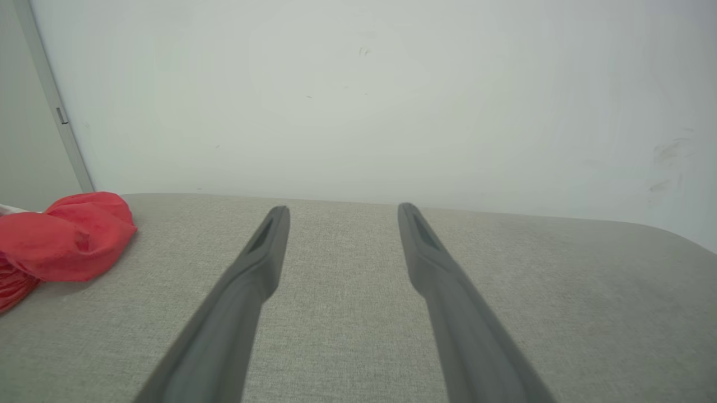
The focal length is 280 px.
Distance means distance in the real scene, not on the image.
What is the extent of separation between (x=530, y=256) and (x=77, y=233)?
52.1 cm

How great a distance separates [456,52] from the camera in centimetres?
53.2

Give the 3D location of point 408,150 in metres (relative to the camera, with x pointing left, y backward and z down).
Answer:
(-0.116, -0.617, -0.094)

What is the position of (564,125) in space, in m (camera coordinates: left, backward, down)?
(-0.456, -0.589, -0.147)

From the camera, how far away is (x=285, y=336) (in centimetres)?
23.6

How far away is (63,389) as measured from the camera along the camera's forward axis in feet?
0.603

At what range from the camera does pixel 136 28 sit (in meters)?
0.518

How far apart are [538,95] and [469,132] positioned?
0.156 metres

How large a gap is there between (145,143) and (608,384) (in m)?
0.855

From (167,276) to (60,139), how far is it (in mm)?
586

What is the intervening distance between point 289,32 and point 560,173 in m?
0.675

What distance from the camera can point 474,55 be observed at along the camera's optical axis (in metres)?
0.535

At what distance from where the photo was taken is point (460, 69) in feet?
1.788

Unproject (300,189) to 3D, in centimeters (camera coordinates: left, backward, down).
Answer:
(13.5, -66.2, -0.7)

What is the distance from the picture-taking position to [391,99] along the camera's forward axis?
0.572 meters

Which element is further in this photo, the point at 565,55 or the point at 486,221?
the point at 565,55

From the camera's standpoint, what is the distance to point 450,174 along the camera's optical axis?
64.0cm

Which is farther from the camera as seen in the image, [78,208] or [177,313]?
[78,208]

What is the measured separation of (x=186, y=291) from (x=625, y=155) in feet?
2.927

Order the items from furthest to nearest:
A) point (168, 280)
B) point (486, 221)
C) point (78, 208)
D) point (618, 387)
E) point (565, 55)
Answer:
1. point (565, 55)
2. point (486, 221)
3. point (78, 208)
4. point (168, 280)
5. point (618, 387)

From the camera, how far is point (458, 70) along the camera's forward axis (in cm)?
54.6

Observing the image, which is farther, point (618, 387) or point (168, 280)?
point (168, 280)

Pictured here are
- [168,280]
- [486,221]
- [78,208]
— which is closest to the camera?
[168,280]
